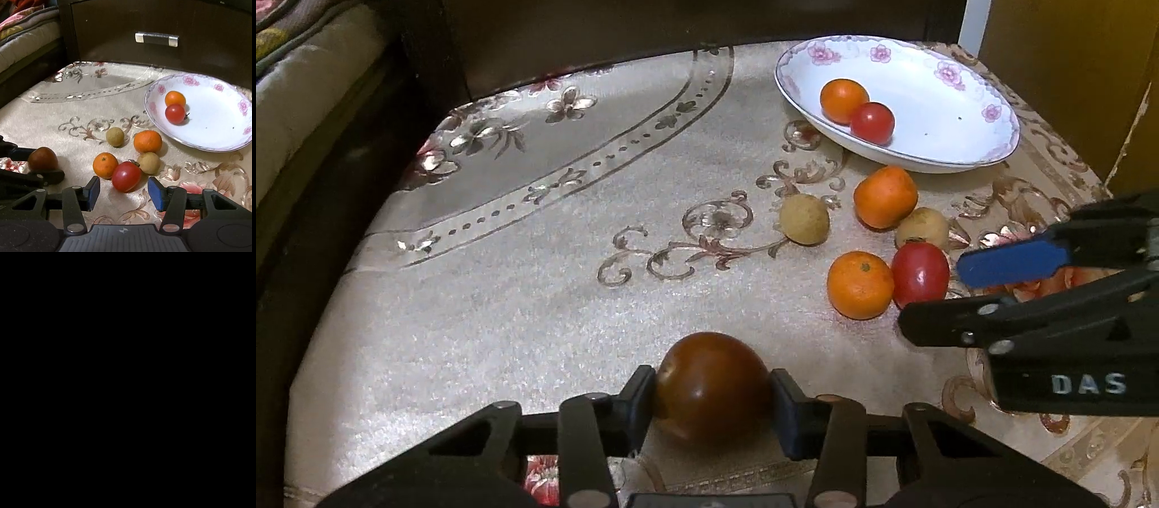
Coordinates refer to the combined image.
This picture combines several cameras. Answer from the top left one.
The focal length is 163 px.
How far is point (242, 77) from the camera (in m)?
0.248
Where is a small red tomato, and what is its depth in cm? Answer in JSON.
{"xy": [175, 113], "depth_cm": 21.1}
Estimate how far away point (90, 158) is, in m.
0.212
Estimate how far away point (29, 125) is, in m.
0.265
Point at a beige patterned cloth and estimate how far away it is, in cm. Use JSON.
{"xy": [71, 108], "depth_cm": 28.5}
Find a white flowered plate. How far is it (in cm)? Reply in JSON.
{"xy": [218, 126], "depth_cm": 21.2}
